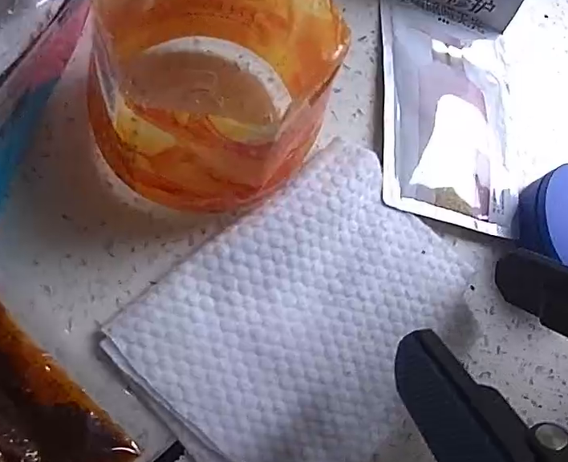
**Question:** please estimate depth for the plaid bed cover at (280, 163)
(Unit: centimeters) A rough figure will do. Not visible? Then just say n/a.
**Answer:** n/a

**Question:** What's the depth to the sauce packet at (40, 419), in centimeters? A rough figure will do. Not visible? Then just say n/a.
**Answer:** approx. 12 cm

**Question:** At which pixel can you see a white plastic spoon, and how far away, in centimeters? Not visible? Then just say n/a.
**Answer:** n/a

